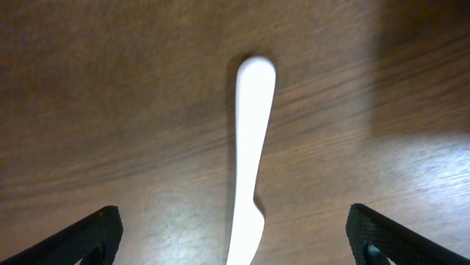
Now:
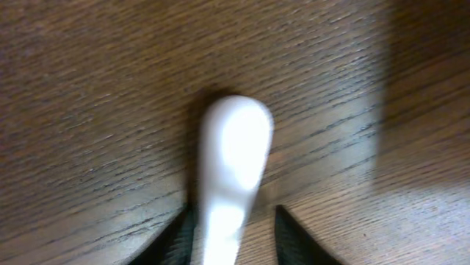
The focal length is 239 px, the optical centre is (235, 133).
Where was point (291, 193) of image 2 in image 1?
[313, 131]
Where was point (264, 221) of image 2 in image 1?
[294, 150]
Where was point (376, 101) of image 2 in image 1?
[371, 69]
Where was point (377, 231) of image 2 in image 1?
[377, 168]
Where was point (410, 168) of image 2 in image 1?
[400, 119]
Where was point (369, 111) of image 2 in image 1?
[366, 75]
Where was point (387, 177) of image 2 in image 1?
[382, 125]
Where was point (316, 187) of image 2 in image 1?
[331, 127]
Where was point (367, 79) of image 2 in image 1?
[364, 54]
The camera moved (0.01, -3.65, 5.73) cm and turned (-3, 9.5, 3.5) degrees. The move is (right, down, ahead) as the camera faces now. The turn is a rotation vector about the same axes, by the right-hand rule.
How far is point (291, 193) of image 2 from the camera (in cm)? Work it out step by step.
Match in image 1: (313, 131)
Lens distortion: small
Without the rotation = (313, 131) rotated by (3, -9.5, -3.5) degrees = (271, 115)
Disparity in y = 115 − 193 = -78 px
Pixels from centre = 115 − 133 = -18 px
Depth = (focal length × move down − pixels from centre × move ahead) ÷ disparity = (239 × (-3.65) − (-18) × 5.73) ÷ (-78) = (-872.35 − (-103.14)) ÷ (-78) = -769.21 ÷ (-78) = 9.9 cm
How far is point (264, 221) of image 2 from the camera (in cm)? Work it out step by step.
Match in image 1: (294, 150)
Lens distortion: small
Without the rotation = (294, 150) rotated by (3, -9.5, -3.5) degrees = (254, 135)
Disparity in y = 135 − 221 = -86 px
Pixels from centre = 135 − 133 = 2 px
Depth = (focal length × move down − pixels from centre × move ahead) ÷ disparity = (239 × (-3.65) − 2 × 5.73) ÷ (-86) = (-872.35 − 11.46) ÷ (-86) = -883.81 ÷ (-86) = 10.3 cm
